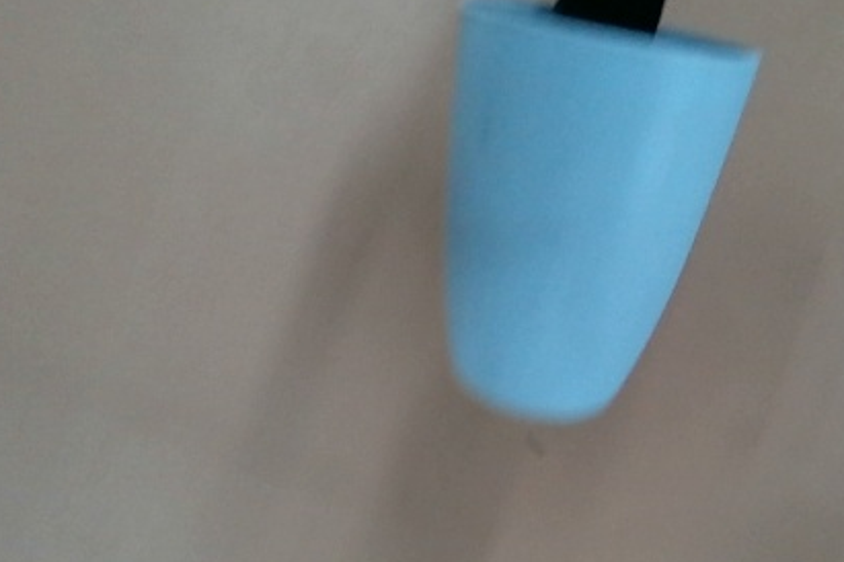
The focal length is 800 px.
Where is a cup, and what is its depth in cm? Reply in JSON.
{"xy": [584, 197], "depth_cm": 19.3}
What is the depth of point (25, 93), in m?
0.498
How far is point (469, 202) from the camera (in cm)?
21.2
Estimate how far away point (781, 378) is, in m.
0.632
